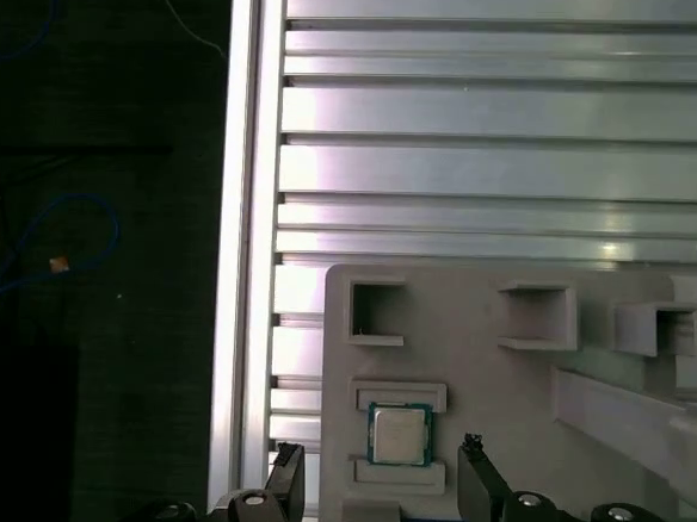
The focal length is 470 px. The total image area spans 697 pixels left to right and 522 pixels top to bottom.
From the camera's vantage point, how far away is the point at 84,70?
1261mm

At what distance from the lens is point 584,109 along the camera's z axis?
309 millimetres

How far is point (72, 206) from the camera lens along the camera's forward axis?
1218 millimetres

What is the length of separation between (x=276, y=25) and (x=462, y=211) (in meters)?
0.178

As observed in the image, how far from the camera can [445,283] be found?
295 mm

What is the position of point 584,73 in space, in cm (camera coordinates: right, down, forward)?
(15.6, -12.4, 31.1)

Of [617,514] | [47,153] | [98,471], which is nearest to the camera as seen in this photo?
[617,514]

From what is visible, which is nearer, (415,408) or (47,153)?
(415,408)

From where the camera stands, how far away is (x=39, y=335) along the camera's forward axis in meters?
1.182

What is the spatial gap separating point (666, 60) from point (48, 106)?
1.404 metres

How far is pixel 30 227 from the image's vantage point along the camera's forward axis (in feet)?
3.988

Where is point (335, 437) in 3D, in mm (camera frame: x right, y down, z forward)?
(-8, 109, 287)

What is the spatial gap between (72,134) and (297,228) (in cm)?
119.8

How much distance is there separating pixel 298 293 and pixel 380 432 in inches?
3.91

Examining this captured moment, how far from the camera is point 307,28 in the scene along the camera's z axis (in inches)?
12.94

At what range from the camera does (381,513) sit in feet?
0.893

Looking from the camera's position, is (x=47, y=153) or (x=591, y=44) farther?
(x=47, y=153)

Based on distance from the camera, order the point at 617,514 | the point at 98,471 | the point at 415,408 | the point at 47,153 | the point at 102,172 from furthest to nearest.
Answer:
the point at 102,172
the point at 98,471
the point at 47,153
the point at 415,408
the point at 617,514

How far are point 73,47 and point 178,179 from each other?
47.4cm

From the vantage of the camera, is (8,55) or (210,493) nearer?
(210,493)

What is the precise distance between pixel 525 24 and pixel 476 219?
0.450 ft

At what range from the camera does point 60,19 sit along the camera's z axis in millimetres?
1281

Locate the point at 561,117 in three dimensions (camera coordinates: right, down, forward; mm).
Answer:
(140, -94, 309)
